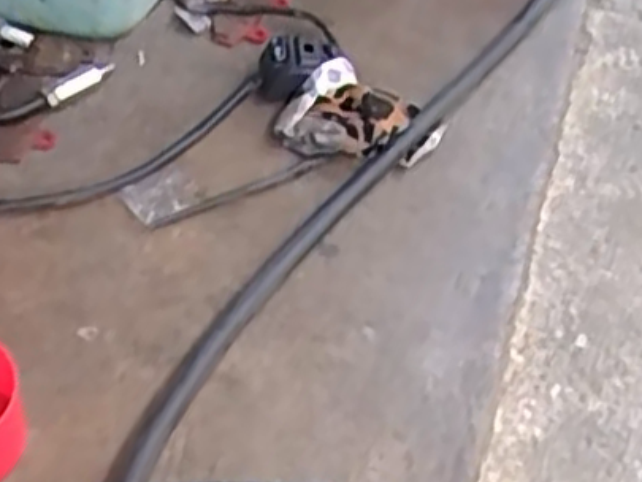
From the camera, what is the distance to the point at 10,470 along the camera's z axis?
0.49 metres

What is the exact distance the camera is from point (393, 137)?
2.123ft

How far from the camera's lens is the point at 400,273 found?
59.5cm

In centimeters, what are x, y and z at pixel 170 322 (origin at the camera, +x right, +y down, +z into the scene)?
(-8.5, 4.6, 55.7)

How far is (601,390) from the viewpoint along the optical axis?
22.12 inches

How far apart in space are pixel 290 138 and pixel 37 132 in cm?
16.4

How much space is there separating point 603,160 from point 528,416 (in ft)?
0.72

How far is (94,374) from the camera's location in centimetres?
52.5

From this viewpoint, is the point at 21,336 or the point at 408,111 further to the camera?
the point at 408,111

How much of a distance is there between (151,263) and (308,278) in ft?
0.30

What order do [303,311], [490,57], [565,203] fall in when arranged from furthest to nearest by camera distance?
[490,57] > [565,203] > [303,311]

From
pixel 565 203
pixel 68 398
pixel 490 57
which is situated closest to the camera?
pixel 68 398

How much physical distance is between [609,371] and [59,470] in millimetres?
308

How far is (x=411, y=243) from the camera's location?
61.0 cm

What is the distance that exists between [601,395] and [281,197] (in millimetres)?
224

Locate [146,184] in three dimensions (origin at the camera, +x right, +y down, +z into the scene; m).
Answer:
(-0.107, -0.035, 0.607)

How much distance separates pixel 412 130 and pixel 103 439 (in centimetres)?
28.9

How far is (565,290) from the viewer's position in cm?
60.2

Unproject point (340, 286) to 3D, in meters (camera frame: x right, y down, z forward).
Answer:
(0.011, 0.027, 0.582)

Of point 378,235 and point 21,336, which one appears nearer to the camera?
point 21,336

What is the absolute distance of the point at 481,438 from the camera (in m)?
0.52

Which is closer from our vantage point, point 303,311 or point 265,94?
point 303,311

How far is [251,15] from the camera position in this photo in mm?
724
